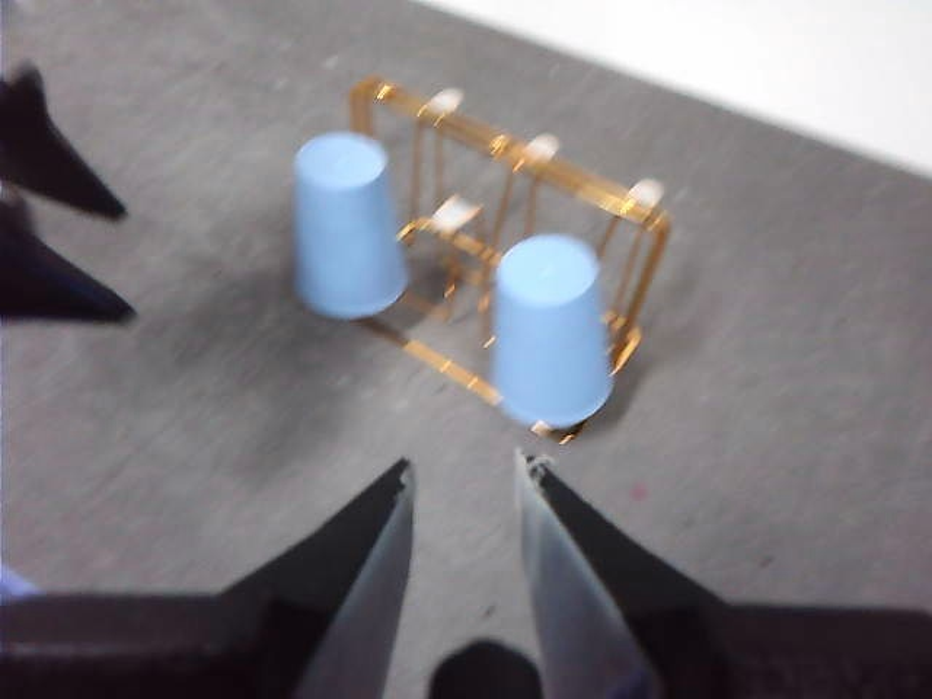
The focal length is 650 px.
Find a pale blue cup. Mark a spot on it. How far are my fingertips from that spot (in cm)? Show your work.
Where the fingertips would meet: pixel (476, 473), depth ≈ 13.4 cm
Pale blue cup: pixel (351, 275), depth ≈ 43.7 cm
Ahead = object depth − fingertip depth = 43.7 − 13.4 = 30.3 cm
Right of the fingertips ≈ -8.4 cm
Down from the fingertips ≈ -7.3 cm
Distance = √(ahead² + right² + down²) = √(30.3² + (-8.4)² + (-7.3)²) = 32.3 cm
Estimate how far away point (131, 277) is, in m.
0.530
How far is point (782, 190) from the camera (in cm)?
66.1
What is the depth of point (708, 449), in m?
0.478
